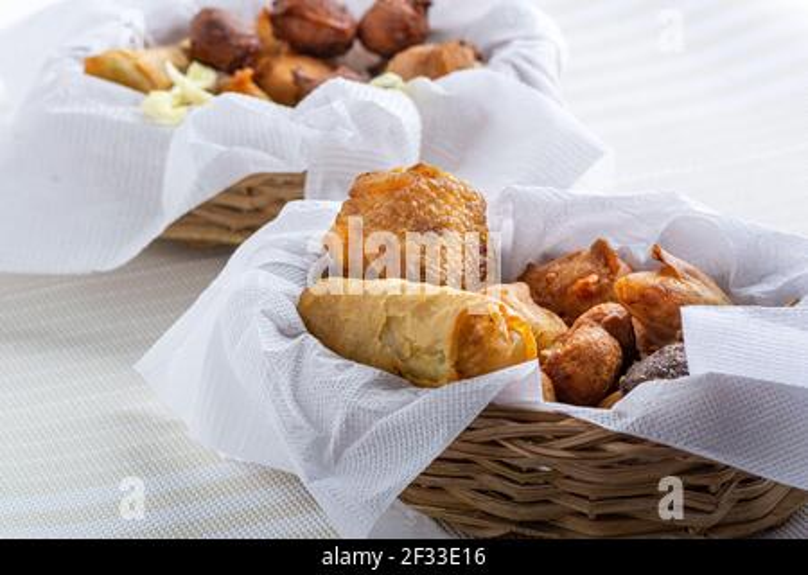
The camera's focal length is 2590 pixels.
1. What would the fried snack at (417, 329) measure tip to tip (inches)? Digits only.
3.5
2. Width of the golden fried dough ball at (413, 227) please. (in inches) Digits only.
2.4
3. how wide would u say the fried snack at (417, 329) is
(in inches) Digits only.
1.4
